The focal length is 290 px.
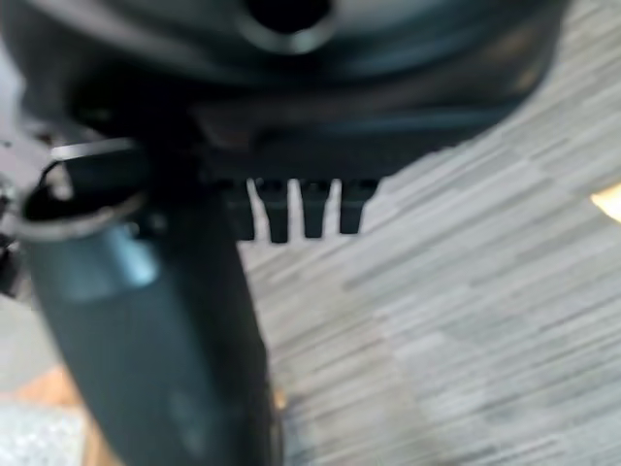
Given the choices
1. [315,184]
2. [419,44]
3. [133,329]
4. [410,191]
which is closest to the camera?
[419,44]

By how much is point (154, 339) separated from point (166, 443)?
2.9 cm

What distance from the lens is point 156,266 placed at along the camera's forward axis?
0.062 m

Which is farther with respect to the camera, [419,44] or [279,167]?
[279,167]

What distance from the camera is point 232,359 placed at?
7.8cm

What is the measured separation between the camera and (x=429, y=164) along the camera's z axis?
2.612ft

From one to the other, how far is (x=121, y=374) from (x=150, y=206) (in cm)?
3.9

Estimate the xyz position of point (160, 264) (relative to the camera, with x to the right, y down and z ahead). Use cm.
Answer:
(-3.2, 0.5, 6.3)

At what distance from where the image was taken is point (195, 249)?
0.226ft

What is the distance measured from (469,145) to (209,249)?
33.69 inches

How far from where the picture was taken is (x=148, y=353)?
0.066 meters

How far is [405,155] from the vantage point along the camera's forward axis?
6.6 centimetres

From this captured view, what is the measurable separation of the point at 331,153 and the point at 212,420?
0.237 feet

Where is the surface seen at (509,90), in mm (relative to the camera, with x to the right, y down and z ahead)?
(36, -27, 52)

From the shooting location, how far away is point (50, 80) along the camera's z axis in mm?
48

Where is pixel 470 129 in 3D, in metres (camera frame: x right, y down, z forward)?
(0.032, -0.022, 0.058)

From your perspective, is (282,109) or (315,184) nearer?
(282,109)

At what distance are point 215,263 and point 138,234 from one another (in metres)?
0.019

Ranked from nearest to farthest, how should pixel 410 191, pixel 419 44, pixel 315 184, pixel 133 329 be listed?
pixel 419 44 < pixel 133 329 < pixel 315 184 < pixel 410 191

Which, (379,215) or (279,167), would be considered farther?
(379,215)

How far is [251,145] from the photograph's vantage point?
62 mm

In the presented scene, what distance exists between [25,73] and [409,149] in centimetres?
7.2

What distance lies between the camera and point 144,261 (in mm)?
61
